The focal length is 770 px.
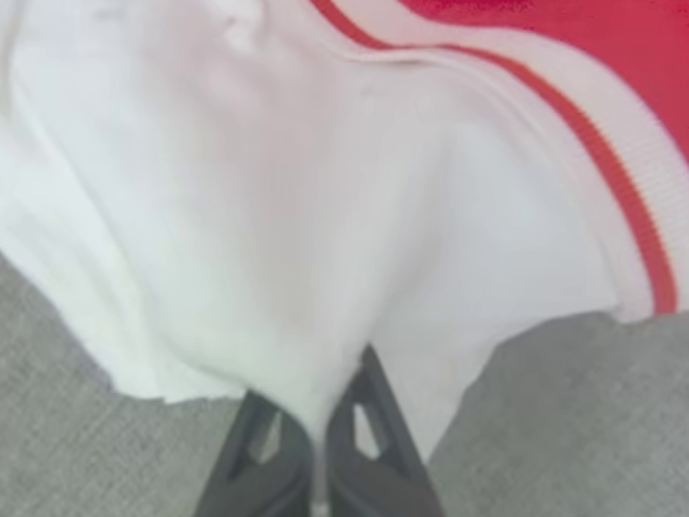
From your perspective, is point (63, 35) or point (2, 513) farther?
point (2, 513)

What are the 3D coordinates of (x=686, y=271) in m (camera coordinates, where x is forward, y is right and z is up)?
(0.117, 0.053, -0.002)

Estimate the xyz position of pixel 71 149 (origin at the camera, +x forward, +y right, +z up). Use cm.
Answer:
(13.1, -4.6, 1.8)

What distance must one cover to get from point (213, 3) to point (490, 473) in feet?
0.361

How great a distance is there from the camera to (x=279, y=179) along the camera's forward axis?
121 millimetres

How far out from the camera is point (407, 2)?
0.148 meters

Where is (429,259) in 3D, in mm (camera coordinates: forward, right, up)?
(118, 13, 0)

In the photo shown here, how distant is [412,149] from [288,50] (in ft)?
0.113

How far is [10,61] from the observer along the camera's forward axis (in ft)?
0.463

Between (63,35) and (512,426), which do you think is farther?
(512,426)

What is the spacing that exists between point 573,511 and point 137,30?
0.130 metres

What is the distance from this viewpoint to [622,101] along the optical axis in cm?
12.1

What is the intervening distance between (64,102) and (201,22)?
0.028 m

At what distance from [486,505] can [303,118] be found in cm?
9.2

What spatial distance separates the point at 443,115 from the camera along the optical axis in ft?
0.401

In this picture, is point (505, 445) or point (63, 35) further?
point (505, 445)

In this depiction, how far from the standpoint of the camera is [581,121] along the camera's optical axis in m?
0.119

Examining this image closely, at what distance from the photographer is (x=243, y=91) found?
13.3 cm

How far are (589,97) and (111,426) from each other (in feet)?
0.412

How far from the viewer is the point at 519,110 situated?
12.0 cm

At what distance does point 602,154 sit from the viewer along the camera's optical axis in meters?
0.117
